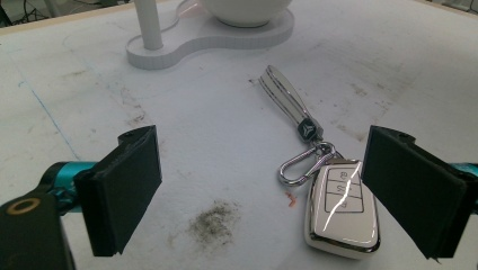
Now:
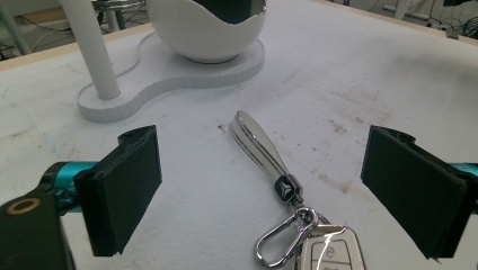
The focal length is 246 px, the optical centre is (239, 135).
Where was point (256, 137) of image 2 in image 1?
[286, 88]
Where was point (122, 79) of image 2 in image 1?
[164, 34]
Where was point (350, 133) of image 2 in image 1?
[369, 96]
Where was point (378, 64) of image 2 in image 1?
[404, 40]
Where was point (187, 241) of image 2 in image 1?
[222, 161]
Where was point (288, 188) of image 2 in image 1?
[310, 128]
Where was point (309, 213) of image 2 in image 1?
[328, 147]
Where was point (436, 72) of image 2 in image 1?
[465, 51]
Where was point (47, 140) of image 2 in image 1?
[102, 79]
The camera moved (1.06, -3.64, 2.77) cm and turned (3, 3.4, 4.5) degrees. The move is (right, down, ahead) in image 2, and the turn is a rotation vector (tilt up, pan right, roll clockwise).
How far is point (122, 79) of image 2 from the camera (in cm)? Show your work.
In image 1: (164, 34)
Lens distortion: small
Corrected for the turn = (164, 34) rotated by (-3, -3.4, -4.5) degrees = (142, 54)
Disparity in y = 54 - 79 = -25 px
Pixels from centre = 54 - 135 = -81 px
Depth = (focal length · move down - pixels from centre · move ahead) / disparity = (246 · (-3.64) - (-81) · 2.77) / (-25) = (-895.44 - (-224.37)) / (-25) = -671.07 / (-25) = 26.8 cm
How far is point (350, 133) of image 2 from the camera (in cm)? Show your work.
In image 1: (369, 96)
Lens distortion: small
Corrected for the turn = (369, 96) rotated by (-3, -3.4, -4.5) degrees = (347, 101)
Disparity in y = 101 - 133 = -32 px
Pixels from centre = 101 - 135 = -34 px
Depth = (focal length · move down - pixels from centre · move ahead) / disparity = (246 · (-3.64) - (-34) · 2.77) / (-32) = (-895.44 - (-94.18)) / (-32) = -801.26 / (-32) = 25.0 cm
